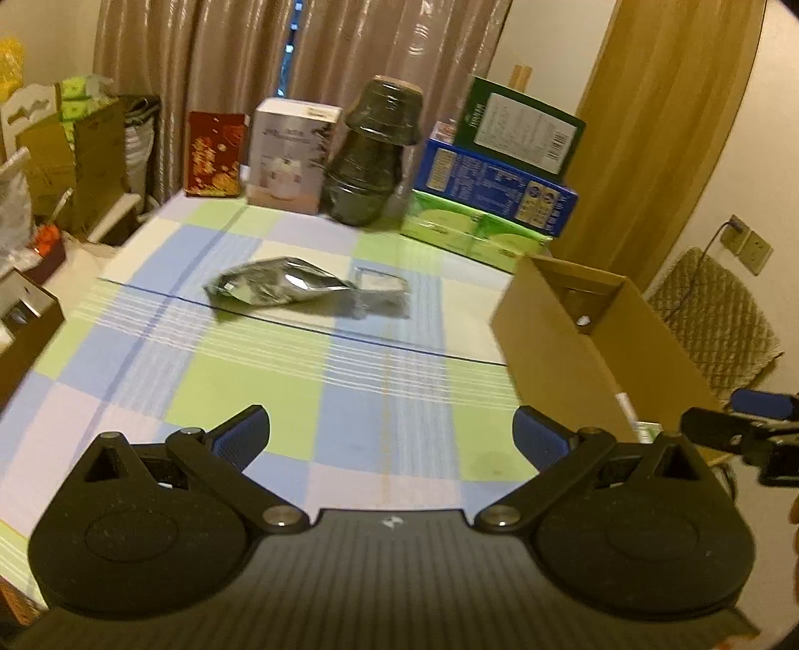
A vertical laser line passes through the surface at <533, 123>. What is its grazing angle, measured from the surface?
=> 0°
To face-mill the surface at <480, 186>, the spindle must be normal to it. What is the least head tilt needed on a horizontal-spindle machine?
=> 0°
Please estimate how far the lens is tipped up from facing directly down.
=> 50°
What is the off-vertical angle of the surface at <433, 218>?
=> 2°
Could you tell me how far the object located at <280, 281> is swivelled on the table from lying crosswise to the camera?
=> 19°
